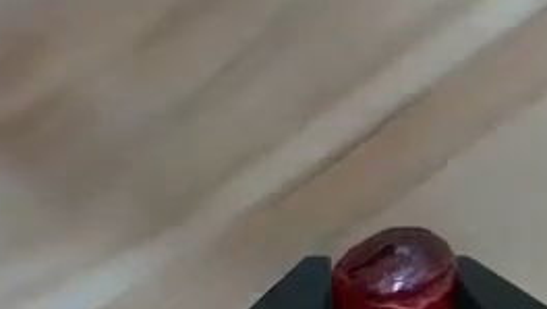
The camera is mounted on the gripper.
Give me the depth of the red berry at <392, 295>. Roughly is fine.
The red berry at <392, 295> is at a depth of 4 inches.
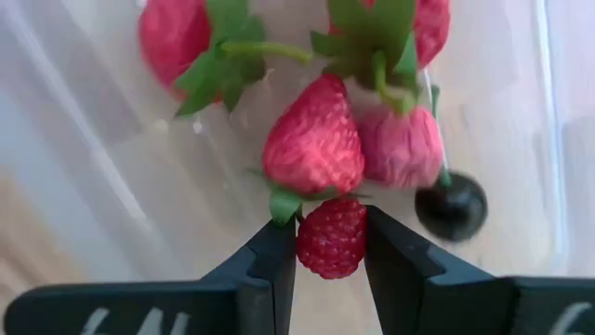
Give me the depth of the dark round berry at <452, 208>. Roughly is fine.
The dark round berry at <452, 208> is at a depth of 4 inches.
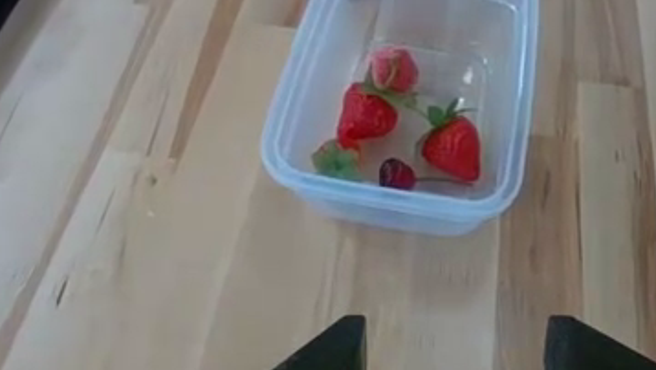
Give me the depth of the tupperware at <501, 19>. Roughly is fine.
The tupperware at <501, 19> is at a depth of 15 inches.
